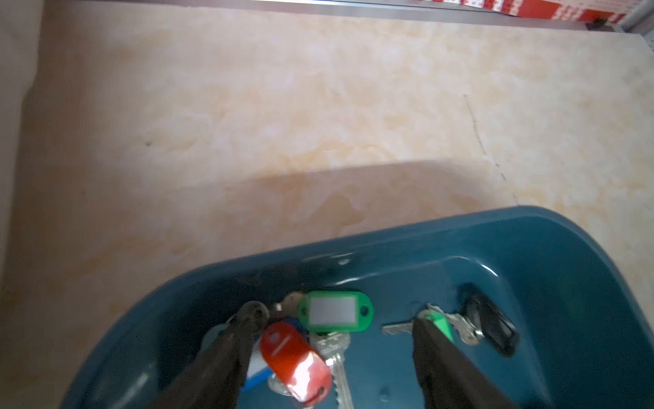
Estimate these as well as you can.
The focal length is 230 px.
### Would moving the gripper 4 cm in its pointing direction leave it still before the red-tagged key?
no

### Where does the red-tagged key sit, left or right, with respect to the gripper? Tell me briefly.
The answer is left.

